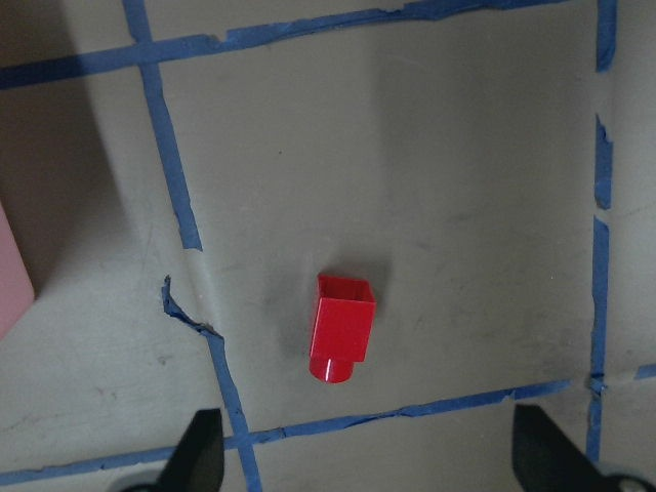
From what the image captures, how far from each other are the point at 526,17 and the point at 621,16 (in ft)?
0.17

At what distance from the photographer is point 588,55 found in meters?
0.25

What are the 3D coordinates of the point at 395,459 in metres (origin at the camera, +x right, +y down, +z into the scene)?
(0.044, 0.146, 0.326)

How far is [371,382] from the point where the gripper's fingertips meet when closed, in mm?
149

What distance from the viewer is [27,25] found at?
228mm

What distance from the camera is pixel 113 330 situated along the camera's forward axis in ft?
0.92

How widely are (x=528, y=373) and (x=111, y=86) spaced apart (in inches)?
11.76

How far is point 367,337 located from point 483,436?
133 mm

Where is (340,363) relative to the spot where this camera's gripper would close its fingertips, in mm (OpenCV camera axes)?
(-6, 9, 109)

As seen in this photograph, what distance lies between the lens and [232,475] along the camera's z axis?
321 mm

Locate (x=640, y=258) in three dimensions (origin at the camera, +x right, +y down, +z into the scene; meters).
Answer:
(0.189, 0.008, 0.290)

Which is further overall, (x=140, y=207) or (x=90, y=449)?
(x=90, y=449)

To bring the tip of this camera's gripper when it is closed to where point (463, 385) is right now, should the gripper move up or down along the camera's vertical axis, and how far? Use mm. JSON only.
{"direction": "down", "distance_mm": 34}

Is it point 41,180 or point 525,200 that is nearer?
point 41,180

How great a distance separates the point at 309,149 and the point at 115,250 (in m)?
0.12

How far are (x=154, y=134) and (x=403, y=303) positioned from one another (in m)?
0.17

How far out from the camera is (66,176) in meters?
0.25

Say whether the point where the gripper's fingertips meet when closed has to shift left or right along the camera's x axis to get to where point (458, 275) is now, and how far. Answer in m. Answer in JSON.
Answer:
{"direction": "right", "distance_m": 0.065}

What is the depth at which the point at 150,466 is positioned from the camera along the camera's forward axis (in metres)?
0.32

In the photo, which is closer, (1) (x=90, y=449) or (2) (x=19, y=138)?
(2) (x=19, y=138)

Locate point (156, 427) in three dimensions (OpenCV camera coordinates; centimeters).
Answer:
(-11.1, 11.7, 30.5)

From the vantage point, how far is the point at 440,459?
1.080ft

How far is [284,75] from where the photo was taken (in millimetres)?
243

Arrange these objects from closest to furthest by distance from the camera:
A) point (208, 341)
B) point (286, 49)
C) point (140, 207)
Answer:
point (286, 49), point (140, 207), point (208, 341)

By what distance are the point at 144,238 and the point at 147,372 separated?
0.09 metres

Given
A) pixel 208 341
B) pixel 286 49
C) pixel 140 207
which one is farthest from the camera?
pixel 208 341

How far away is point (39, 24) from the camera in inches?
8.97
